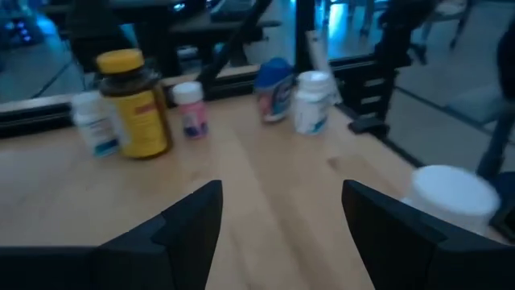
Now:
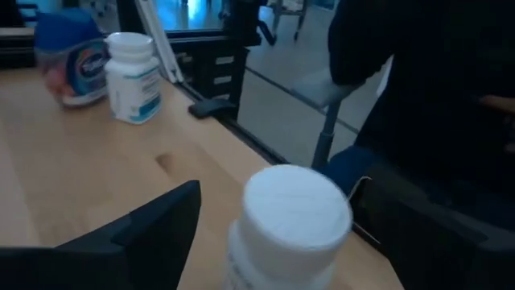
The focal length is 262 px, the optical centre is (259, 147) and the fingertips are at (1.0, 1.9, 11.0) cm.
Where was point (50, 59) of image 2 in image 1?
[263, 91]
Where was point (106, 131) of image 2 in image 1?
[291, 140]
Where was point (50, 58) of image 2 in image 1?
[263, 91]
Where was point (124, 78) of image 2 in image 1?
[308, 103]
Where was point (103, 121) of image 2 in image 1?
[288, 133]
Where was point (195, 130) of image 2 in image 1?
[355, 142]
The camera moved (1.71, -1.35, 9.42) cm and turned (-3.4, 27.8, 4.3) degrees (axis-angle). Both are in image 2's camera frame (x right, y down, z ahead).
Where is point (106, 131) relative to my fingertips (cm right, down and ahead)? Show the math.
Match in image 1: (291, 140)
Lens distortion: small
With the camera's turn undone = (291, 140) rotated by (3.4, -27.8, -4.3) degrees = (158, 126)
Disparity in x = 158 - 106 = 52 px
Pixels from centre = 158 - 259 = -101 px
Depth = (focal length · move right - pixels from centre · move ahead) / disparity = (262 · 1.71 - (-101) · 9.42) / 52 = (448.02 - (-951.42)) / 52 = 1399.44 / 52 = 26.9 cm
Right of the camera ≈ -15.9 cm
Down from the camera ≈ -1.6 cm
From the fingertips = (right, down, depth) - fingertips = (-15.9, -1.6, 26.9) - (1.0, 1.9, 11.0) = (-16.9, -3.5, 15.9) cm
Between the fingers? no
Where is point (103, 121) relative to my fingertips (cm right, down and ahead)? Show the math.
Match in image 1: (288, 133)
Lens distortion: small
With the camera's turn undone = (288, 133) rotated by (3.4, -27.8, -4.3) degrees = (154, 118)
Disparity in x = 154 - 103 = 51 px
Pixels from centre = 154 - 259 = -105 px
Depth = (focal length · move right - pixels from centre · move ahead) / disparity = (262 · 1.71 - (-105) · 9.42) / 51 = (448.02 - (-989.1)) / 51 = 1437.12 / 51 = 28.2 cm
Right of the camera ≈ -17.1 cm
Down from the camera ≈ -2.8 cm
From the fingertips = (right, down, depth) - fingertips = (-17.1, -2.8, 28.2) - (1.0, 1.9, 11.0) = (-18.1, -4.7, 17.2) cm
Between the fingers? no
